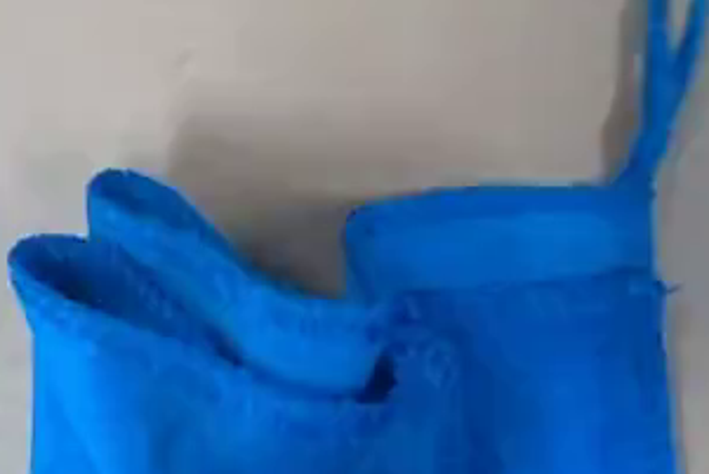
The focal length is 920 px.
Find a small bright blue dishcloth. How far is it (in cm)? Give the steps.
Pixel: (434, 446)
Endpoints: (34, 379), (666, 370)
Apparent span = √((666 - 34)² + (379 - 370)²) = 632 px
Physical span ≈ 12.0 cm
Distance from the camera = focal length · physical span / apparent span = 920 · 12.0 / 632 = 17.5 cm
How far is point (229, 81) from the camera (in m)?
0.176
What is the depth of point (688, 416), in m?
0.176
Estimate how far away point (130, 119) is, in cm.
18.0
